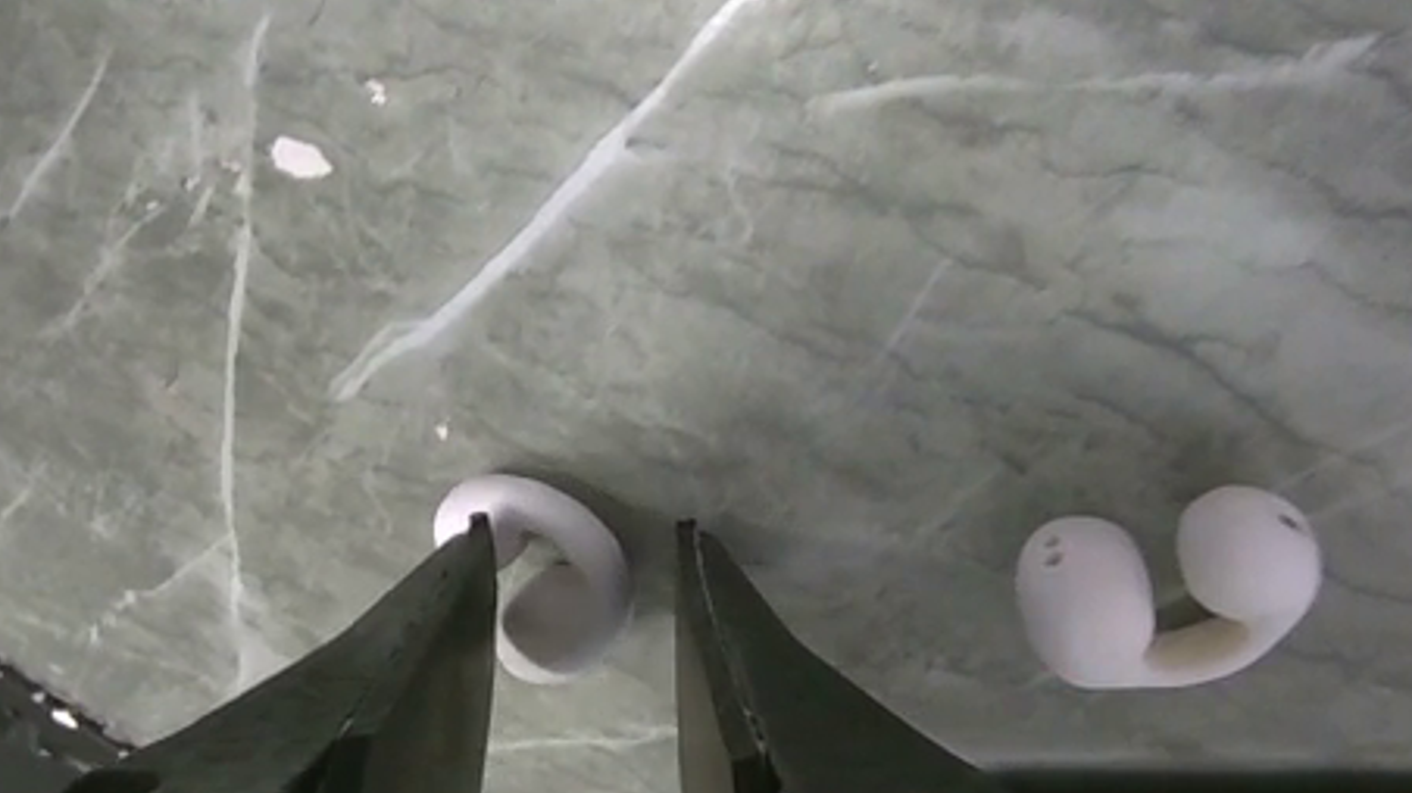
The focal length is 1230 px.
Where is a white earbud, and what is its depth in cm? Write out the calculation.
Position in the image: (1251, 563)
Edge pixels: (1026, 622), (1320, 564)
Size in the image = sqrt((1320 - 1026)^2 + (622 - 564)^2) = 300 px
Actual size ≈ 2.7 cm
Depth = focal length * actual size / size in the image = 1230 * 2.7 / 300 = 11.1 cm
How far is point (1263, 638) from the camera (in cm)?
12.0
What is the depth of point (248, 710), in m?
0.091
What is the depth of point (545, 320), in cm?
14.4
